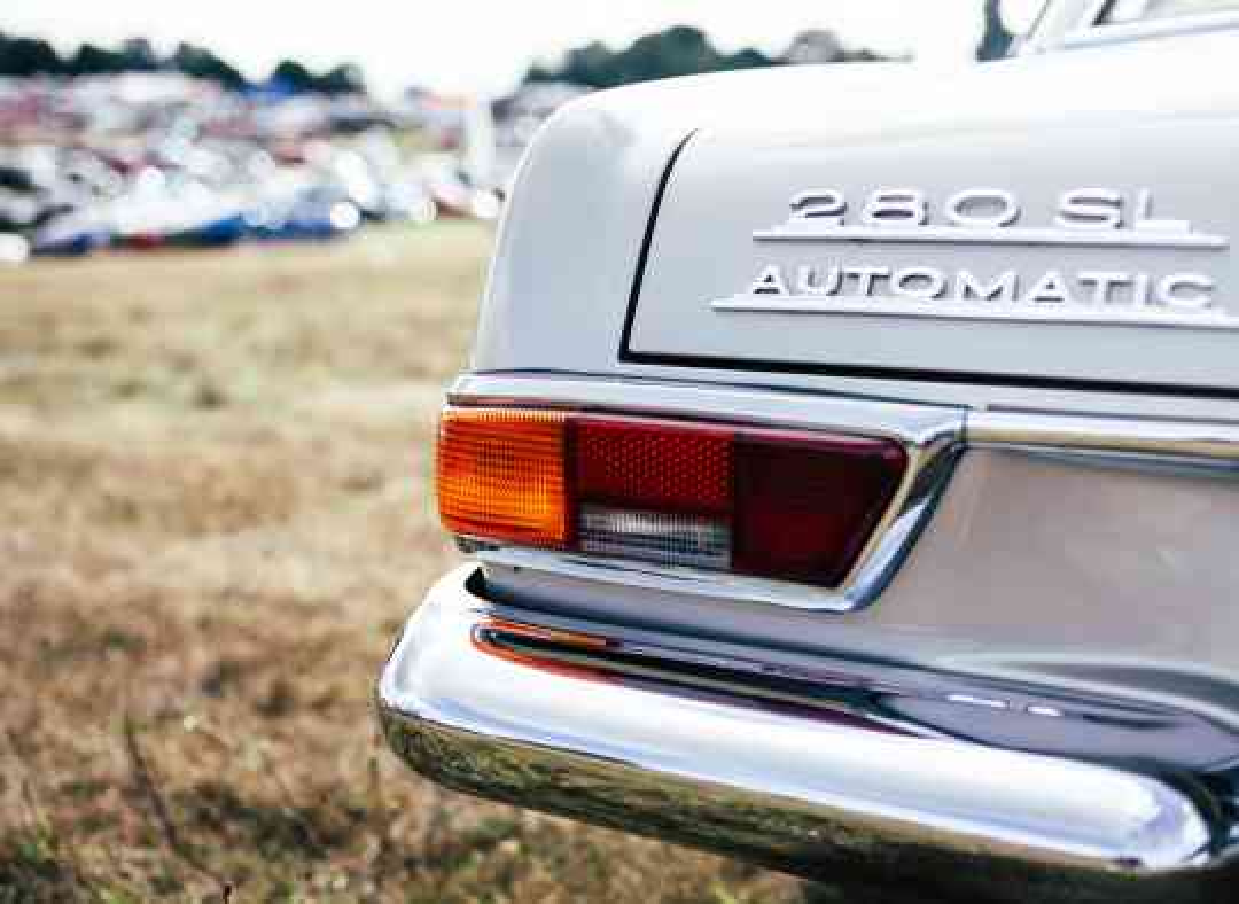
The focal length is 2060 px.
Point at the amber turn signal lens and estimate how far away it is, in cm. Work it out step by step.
Position in the image: (503, 476)
Endpoints: (455, 409), (554, 544)
Apparent size = sqrt((554 - 455)^2 + (544 - 409)^2) = 167 px
True size ≈ 8.4 cm
Depth = focal length * true size / apparent size = 2060 * 8.4 / 167 = 103.6 cm
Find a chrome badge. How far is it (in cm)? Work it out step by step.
Position in the image: (985, 285)
Endpoints: (714, 304), (1224, 248)
Apparent size = sqrt((1224 - 714)^2 + (304 - 248)^2) = 513 px
True size ≈ 22.8 cm
Depth = focal length * true size / apparent size = 2060 * 22.8 / 513 = 91.6 cm
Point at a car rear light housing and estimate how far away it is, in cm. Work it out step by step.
Position in the image: (664, 489)
Endpoints: (439, 471), (889, 508)
Apparent size = sqrt((889 - 439)^2 + (508 - 471)^2) = 452 px
True size ≈ 21.6 cm
Depth = focal length * true size / apparent size = 2060 * 21.6 / 452 = 98.4 cm
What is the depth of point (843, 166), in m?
0.959
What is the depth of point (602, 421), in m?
0.985
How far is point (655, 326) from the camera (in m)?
0.989
